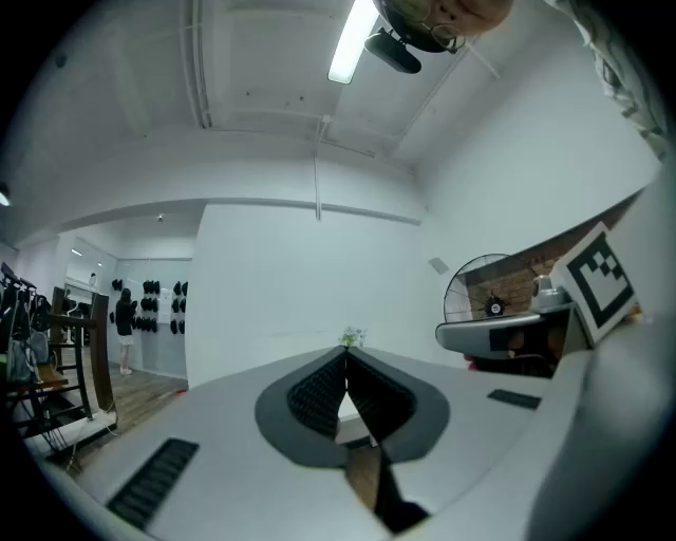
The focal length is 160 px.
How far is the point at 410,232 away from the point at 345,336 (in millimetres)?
1363

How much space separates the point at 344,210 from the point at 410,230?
82.4 cm

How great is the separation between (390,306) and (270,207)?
141.0 centimetres

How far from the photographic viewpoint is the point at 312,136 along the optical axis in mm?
1729

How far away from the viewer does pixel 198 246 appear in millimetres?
1057

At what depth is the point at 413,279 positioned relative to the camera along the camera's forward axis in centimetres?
154.7

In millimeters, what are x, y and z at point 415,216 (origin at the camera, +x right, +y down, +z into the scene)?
(933, -655, 1807)

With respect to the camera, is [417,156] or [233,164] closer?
[233,164]

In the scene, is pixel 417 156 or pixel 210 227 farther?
pixel 417 156

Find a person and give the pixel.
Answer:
[125, 328]

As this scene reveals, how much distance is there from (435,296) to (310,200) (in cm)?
163.6

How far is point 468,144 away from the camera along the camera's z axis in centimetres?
123.1

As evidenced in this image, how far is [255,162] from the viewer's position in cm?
139.1

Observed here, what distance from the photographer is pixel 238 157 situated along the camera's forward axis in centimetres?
135.1

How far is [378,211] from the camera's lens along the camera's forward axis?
1.63 m

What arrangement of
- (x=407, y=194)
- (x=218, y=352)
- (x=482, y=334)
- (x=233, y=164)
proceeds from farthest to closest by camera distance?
(x=407, y=194) → (x=233, y=164) → (x=218, y=352) → (x=482, y=334)

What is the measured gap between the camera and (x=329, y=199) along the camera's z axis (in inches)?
58.56

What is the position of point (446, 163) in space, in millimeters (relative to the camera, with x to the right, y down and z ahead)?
(1330, -1328, 1560)
